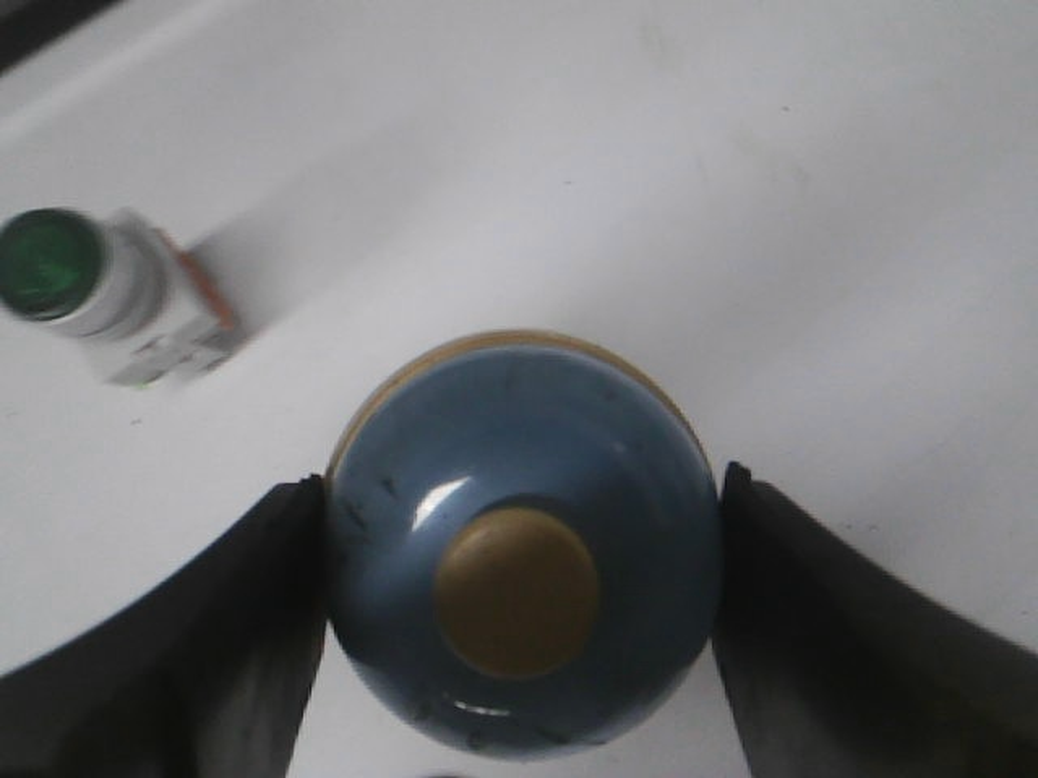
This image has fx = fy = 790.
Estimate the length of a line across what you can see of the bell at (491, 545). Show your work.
Actual size ≈ 5.1 cm
Endpoints: (328, 545), (719, 545)
Apparent size = 719 - 328 = 391 px
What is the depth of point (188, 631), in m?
0.076
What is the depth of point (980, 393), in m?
0.246
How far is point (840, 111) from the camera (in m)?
0.262
